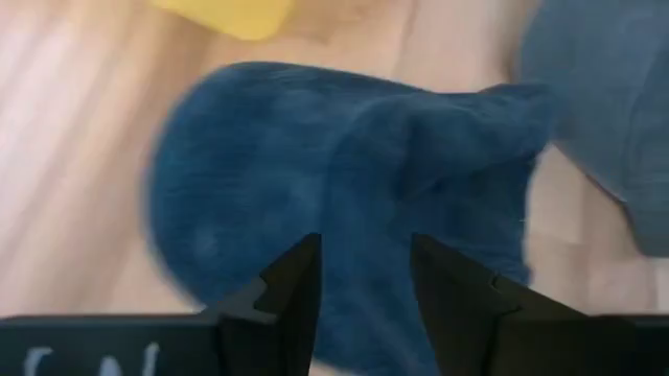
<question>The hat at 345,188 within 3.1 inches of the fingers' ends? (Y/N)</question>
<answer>Y.</answer>
